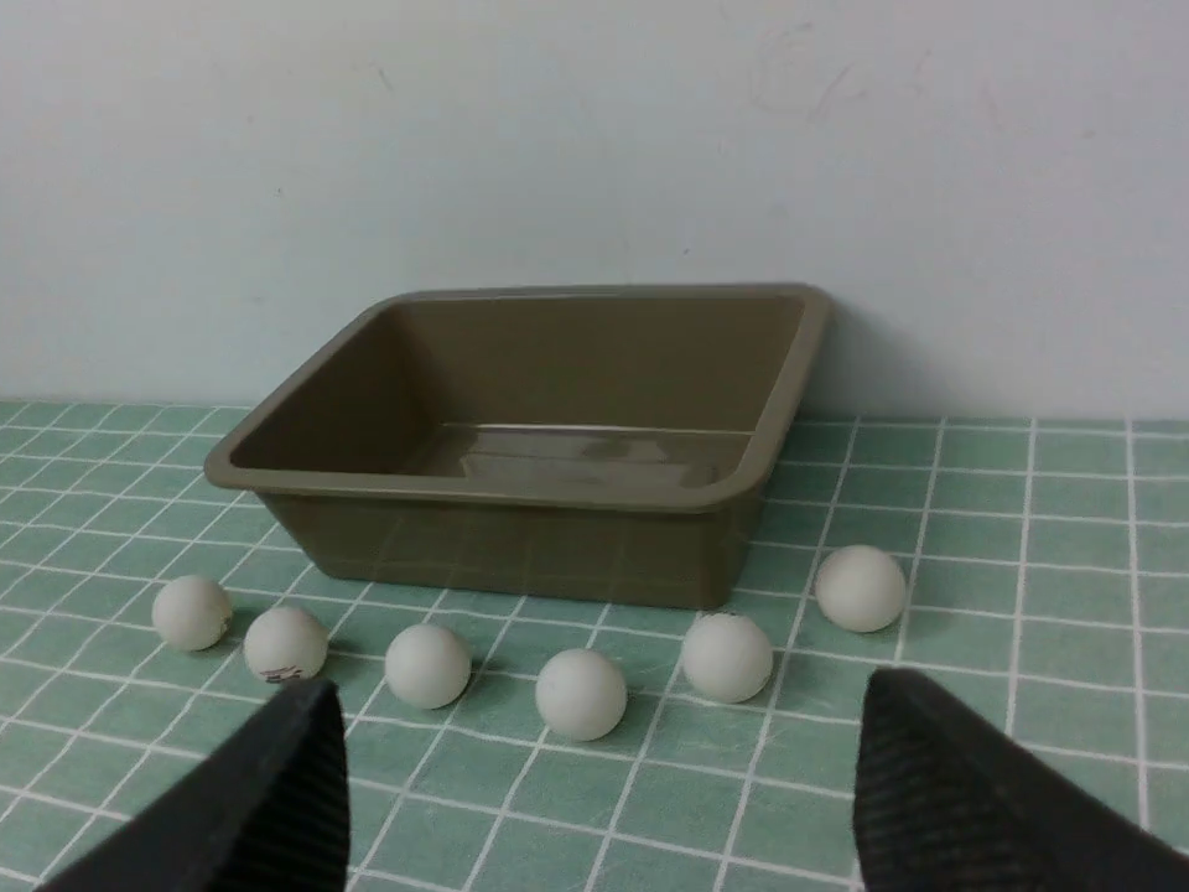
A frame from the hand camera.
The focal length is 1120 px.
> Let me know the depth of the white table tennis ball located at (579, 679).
19.0in
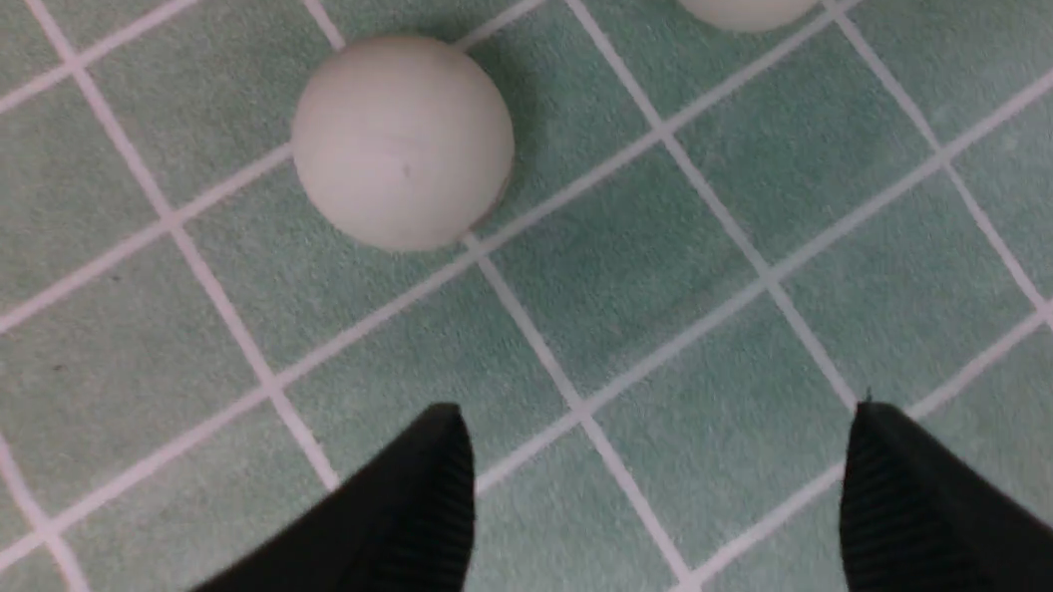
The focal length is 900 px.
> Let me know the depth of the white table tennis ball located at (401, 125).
6.1in
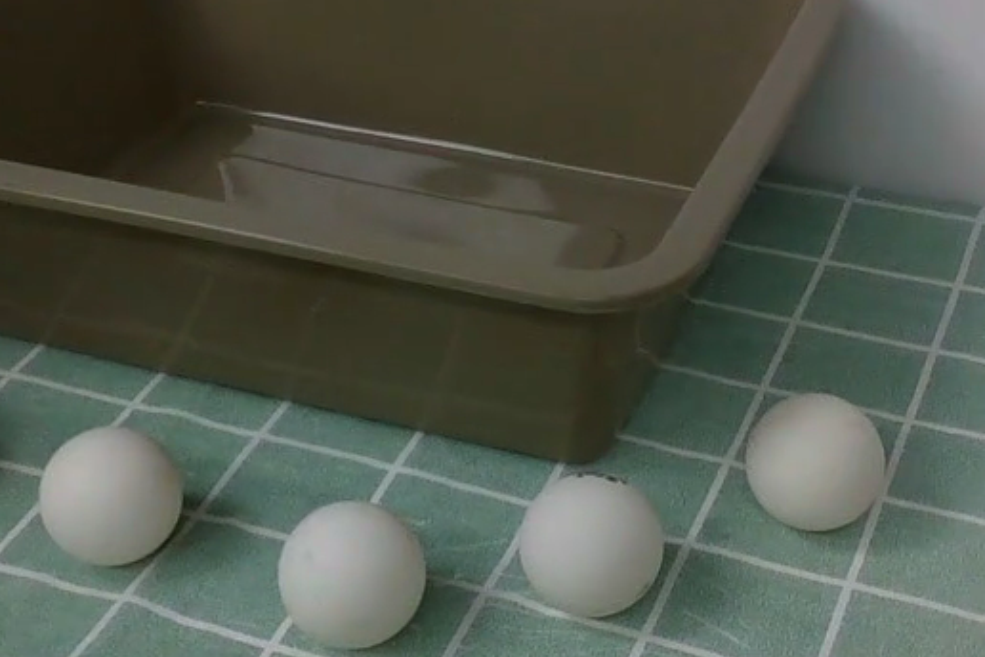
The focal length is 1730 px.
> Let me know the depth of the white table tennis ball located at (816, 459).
19.4in
